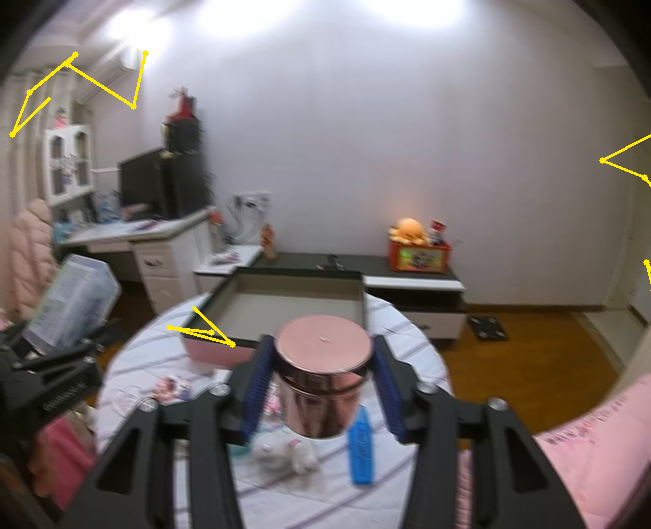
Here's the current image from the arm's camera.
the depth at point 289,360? 0.096 m.
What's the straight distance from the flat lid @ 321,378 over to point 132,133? 2.221 m.
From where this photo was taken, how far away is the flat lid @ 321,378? 0.091 m.
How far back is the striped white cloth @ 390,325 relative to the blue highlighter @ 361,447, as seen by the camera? 0.207 m.
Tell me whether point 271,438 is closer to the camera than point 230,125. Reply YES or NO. YES.
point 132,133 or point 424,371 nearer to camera Point 424,371.
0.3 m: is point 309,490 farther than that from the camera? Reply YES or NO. NO.
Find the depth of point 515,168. 1.123 m.
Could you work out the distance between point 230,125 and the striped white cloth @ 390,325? 1.470 m.
